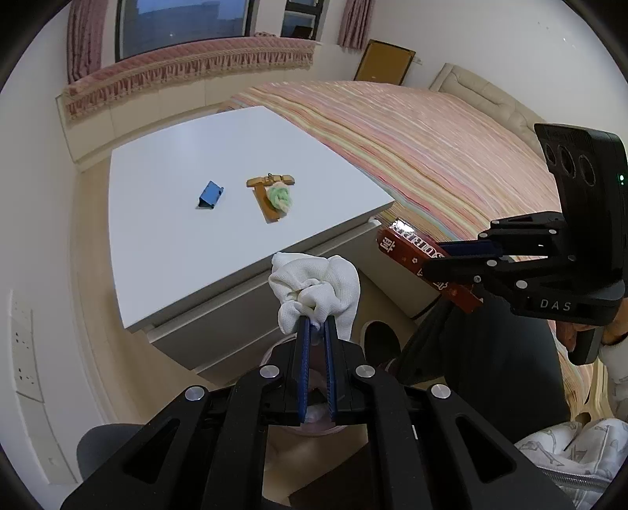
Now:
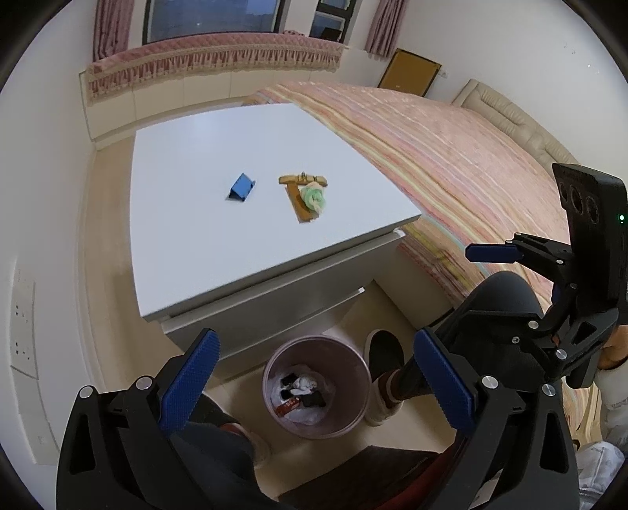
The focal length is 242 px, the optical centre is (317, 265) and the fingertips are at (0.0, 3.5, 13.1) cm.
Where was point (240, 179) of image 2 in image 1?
[208, 187]
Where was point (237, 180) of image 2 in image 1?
[205, 188]
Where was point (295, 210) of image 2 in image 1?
[263, 211]
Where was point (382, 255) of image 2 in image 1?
[361, 246]
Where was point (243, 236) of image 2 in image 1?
[213, 242]
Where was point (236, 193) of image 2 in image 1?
[205, 201]
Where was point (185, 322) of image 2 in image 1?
[169, 330]
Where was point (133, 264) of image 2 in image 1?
[114, 280]
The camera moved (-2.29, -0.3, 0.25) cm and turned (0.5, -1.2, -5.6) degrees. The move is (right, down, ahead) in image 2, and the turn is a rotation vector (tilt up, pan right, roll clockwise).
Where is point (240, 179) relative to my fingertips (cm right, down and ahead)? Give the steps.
Same point in image 1: (208, 187)
Lens distortion: too large to triangulate
Depth ≈ 24.6 cm
Right of the camera ≈ -8.4 cm
Down from the camera ≈ -9.5 cm
Offset = (right, down, depth) − fingertips = (-8.4, -9.5, 24.6) − (0.0, 3.5, 13.1) = (-8.4, -13.0, 11.5) cm
Between the fingers? no
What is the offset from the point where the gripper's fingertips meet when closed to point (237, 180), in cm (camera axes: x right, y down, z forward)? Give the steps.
Same point in image 1: (205, 188)
Lens distortion: too large to triangulate
Depth ≈ 24.4 cm
Right of the camera ≈ -8.8 cm
Down from the camera ≈ -9.4 cm
Offset = (right, down, depth) − fingertips = (-8.8, -9.4, 24.4) − (0.0, 3.5, 13.1) = (-8.8, -12.9, 11.3) cm
Between the fingers? no
